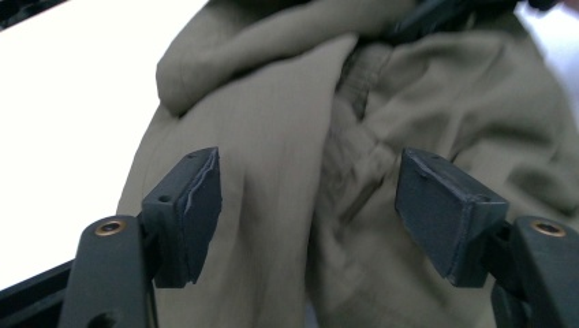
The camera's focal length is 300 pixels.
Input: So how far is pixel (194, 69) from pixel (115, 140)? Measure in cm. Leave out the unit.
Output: 9.4
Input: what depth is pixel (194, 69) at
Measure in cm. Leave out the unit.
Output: 17.1
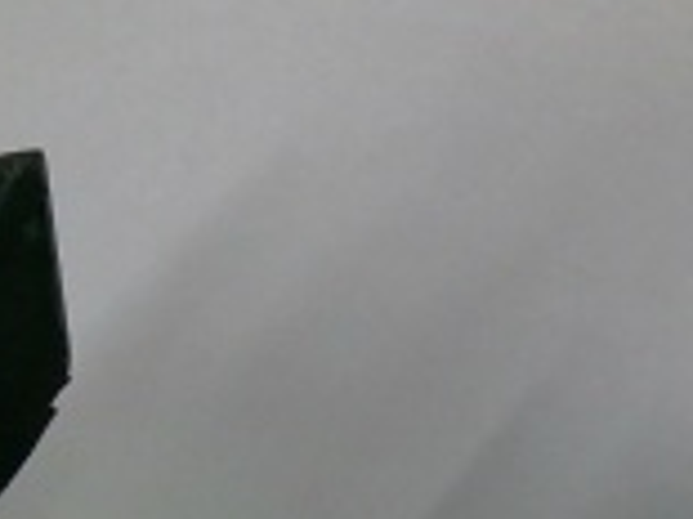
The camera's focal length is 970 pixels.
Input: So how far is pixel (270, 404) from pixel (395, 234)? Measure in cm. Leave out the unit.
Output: 3.6
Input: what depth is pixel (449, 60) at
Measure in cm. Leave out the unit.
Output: 18.8
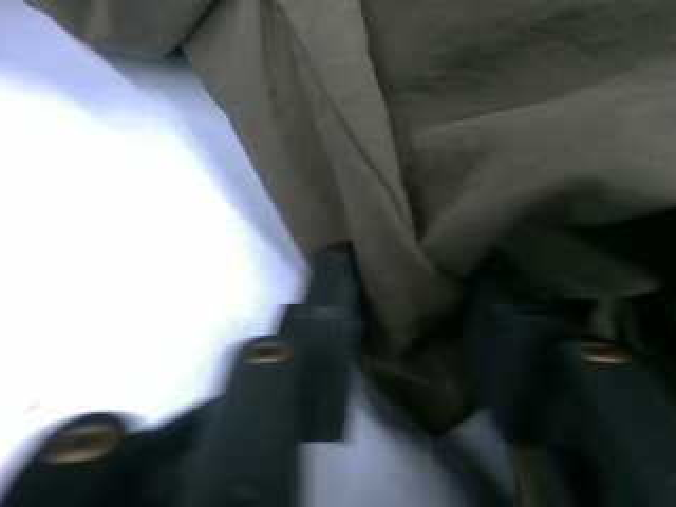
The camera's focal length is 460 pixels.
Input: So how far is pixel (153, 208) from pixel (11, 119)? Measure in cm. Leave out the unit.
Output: 4.3
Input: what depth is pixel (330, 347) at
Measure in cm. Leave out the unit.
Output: 7.6
